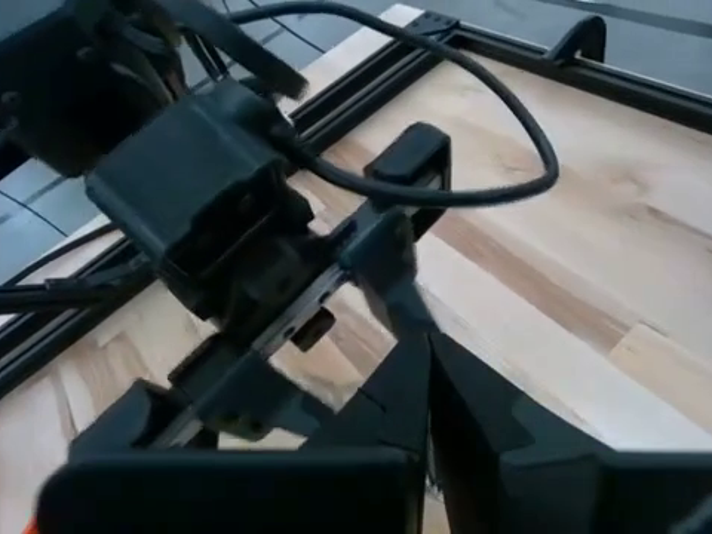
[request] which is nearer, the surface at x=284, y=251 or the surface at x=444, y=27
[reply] That's the surface at x=284, y=251.
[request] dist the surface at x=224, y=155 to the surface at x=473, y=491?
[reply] It's about 0.118 m.
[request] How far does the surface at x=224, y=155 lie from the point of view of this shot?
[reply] I'd say 0.147 m.
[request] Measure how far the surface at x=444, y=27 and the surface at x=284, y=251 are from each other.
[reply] I get 0.537 m.
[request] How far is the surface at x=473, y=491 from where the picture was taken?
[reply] About 0.068 m.
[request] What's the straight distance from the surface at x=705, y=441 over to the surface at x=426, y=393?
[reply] Roughly 0.296 m in a straight line.
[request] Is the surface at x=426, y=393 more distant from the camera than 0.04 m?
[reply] Yes
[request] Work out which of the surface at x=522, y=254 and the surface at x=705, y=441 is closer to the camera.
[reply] The closer one is the surface at x=705, y=441.
